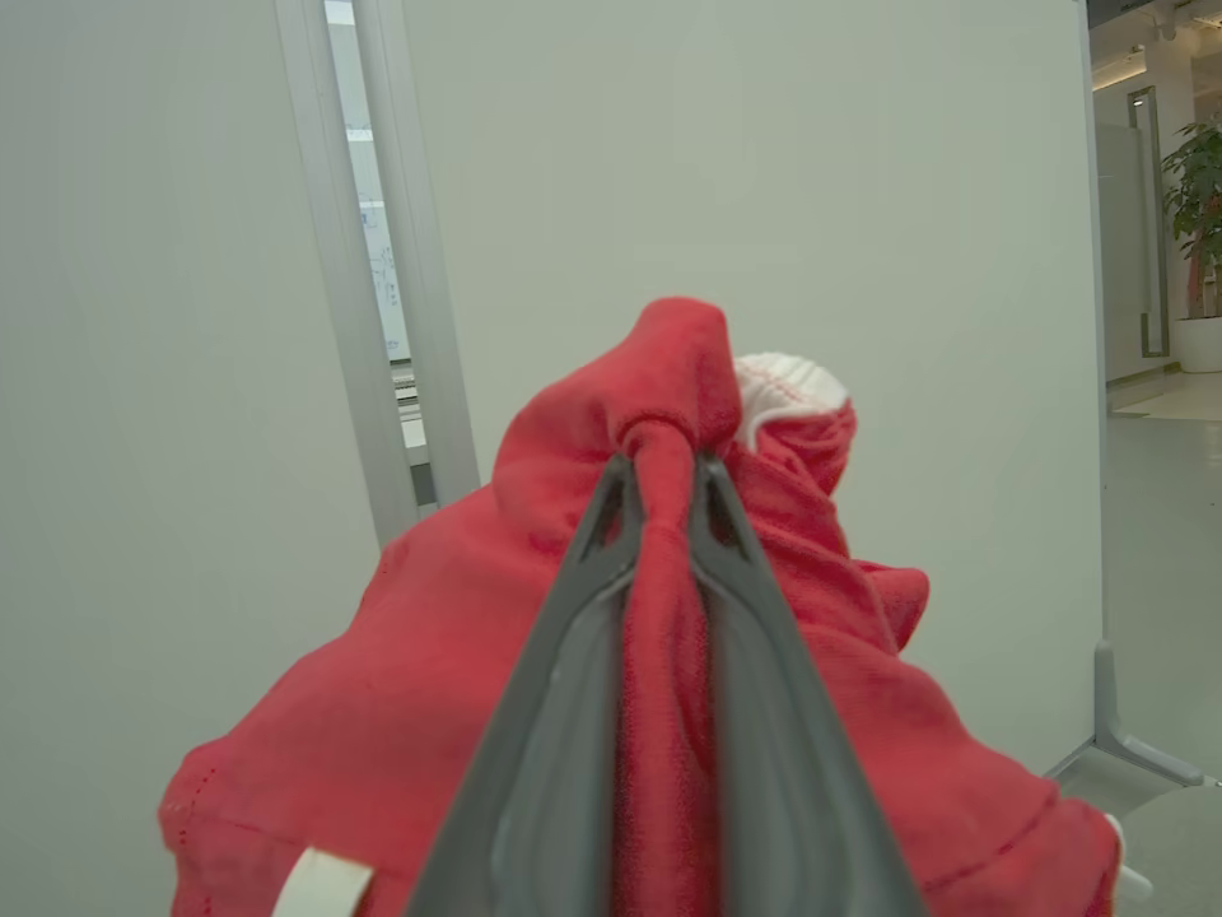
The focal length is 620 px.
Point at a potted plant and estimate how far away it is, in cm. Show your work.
Location: (1208, 195)
Edges: (1206, 122), (1215, 370)
Span in pixels = sqrt((1215 - 1206)^2 + (370 - 122)^2) = 248 px
True span ≈ 143.2 cm
Distance = focal length * true span / span in pixels = 620 * 143.2 / 248 = 358.0 cm
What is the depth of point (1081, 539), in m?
0.925
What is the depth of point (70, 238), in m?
0.374
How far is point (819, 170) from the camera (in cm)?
64.8
